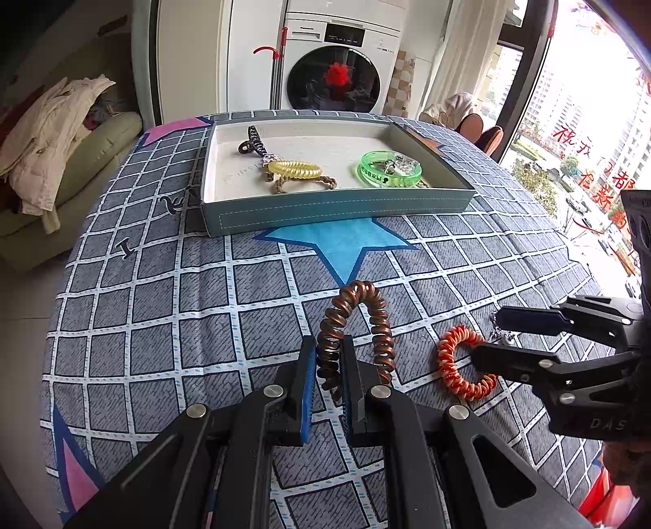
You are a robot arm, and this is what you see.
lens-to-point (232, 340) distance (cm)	15
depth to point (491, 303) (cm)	20
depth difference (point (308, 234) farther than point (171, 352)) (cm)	8
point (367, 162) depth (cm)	29
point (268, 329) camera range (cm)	15
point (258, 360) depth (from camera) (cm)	14
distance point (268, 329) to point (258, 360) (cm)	2
